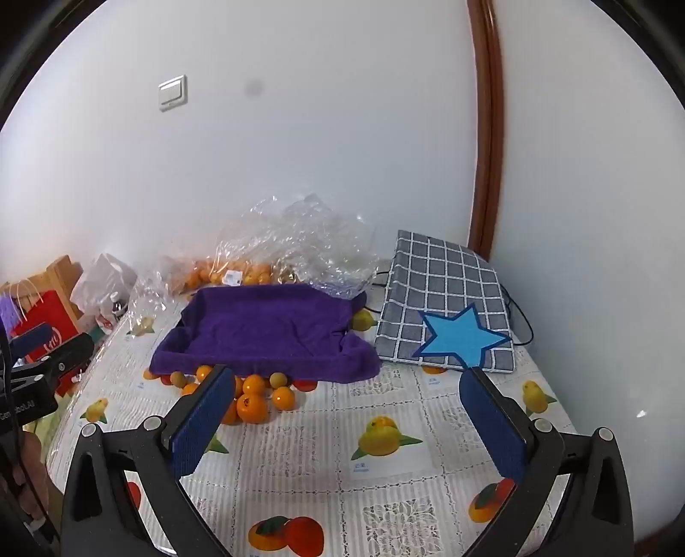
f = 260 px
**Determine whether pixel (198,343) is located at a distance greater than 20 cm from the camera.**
yes

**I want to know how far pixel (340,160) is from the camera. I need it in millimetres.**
about 577 mm

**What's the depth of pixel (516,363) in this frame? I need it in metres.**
about 0.369 m

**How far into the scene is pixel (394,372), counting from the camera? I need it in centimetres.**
about 37.9 cm

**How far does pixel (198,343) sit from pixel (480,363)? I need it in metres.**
about 0.487 m

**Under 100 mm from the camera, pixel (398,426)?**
no

